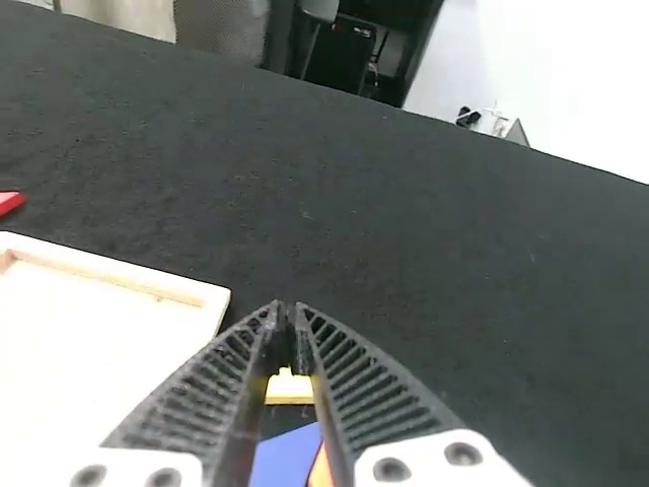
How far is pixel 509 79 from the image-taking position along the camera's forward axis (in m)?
1.36

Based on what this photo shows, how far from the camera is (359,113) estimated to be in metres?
0.39

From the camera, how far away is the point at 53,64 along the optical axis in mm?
341

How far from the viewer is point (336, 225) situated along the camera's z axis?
29.1 centimetres

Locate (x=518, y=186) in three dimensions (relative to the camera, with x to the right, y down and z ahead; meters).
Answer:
(0.157, -0.040, 0.362)

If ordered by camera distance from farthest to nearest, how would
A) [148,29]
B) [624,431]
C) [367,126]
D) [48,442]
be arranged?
[148,29], [367,126], [624,431], [48,442]

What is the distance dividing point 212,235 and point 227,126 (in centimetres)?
10.7

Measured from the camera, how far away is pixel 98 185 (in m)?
0.27

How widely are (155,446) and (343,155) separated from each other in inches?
11.10

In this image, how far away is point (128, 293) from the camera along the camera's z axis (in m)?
0.23

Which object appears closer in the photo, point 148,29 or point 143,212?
point 143,212

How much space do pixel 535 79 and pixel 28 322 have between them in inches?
54.62

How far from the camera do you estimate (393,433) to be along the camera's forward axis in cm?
8.3

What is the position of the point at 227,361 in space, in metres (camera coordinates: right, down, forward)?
(-0.021, 0.028, 0.105)

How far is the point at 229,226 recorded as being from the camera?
0.27m

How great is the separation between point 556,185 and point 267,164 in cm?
23.5

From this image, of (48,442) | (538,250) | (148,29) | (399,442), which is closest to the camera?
(399,442)

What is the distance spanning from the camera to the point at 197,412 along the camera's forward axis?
3.49 inches

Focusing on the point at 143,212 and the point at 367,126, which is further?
the point at 367,126

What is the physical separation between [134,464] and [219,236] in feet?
0.64

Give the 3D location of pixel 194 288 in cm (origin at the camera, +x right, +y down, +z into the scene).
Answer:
(-6.3, 2.6, 23.2)

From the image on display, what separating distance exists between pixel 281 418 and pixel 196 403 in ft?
0.40

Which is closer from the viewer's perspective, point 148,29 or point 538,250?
point 538,250
